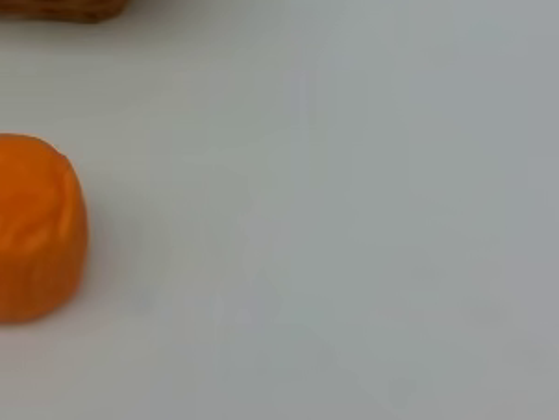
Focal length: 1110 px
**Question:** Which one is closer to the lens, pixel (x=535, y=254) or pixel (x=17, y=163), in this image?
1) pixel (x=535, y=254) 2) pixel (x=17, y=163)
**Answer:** 2) pixel (x=17, y=163)

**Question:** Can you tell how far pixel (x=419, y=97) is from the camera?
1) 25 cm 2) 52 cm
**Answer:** 2) 52 cm

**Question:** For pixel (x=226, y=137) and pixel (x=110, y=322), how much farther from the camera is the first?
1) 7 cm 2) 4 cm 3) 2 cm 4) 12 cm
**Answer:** 1) 7 cm

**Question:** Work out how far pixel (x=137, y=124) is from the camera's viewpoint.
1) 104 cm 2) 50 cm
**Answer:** 2) 50 cm

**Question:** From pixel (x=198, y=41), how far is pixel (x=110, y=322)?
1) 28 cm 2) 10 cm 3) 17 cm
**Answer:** 3) 17 cm

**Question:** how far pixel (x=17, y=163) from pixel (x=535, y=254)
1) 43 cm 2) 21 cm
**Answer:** 2) 21 cm

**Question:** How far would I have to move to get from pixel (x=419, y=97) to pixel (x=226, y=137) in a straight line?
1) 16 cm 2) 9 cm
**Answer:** 2) 9 cm

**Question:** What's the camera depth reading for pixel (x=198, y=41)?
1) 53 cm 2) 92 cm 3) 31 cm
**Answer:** 1) 53 cm

